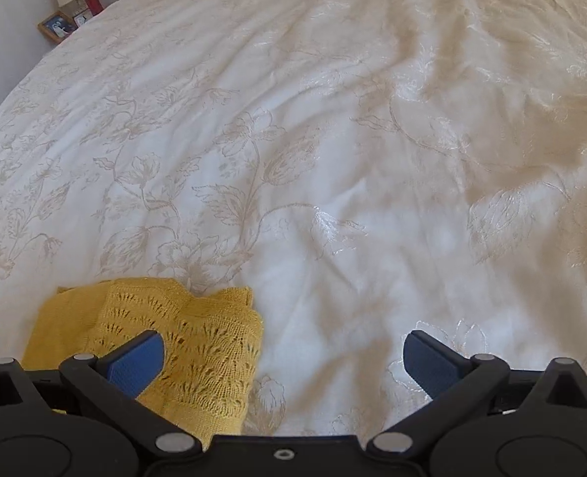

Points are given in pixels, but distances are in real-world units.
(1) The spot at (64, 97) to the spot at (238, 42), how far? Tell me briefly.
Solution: Around 15.2 inches.
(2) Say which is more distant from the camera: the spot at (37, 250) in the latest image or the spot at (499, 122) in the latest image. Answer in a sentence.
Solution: The more distant is the spot at (37, 250) in the latest image.
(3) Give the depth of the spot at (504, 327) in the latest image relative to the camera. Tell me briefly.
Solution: About 8.4 inches from the camera.
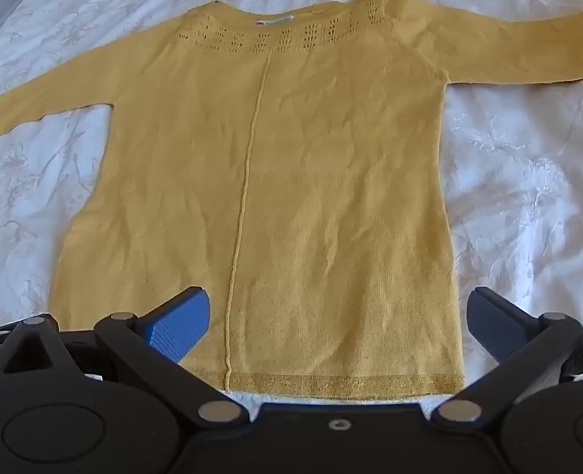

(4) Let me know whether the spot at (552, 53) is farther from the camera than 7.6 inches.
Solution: yep
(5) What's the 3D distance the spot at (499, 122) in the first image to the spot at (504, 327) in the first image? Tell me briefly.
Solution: roughly 8.2 inches
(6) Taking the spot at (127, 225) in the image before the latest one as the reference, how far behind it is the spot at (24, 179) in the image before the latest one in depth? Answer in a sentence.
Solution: That's about 5.1 inches.
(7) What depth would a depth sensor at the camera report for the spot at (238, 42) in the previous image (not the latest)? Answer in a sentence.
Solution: It's 21.9 inches away.
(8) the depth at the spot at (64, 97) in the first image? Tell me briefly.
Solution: Approximately 24.4 inches.
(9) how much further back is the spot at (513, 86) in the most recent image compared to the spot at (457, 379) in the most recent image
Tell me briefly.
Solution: Estimated 3.8 inches.
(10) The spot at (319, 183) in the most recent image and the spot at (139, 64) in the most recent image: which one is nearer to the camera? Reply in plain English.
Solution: The spot at (319, 183) in the most recent image, it seems.
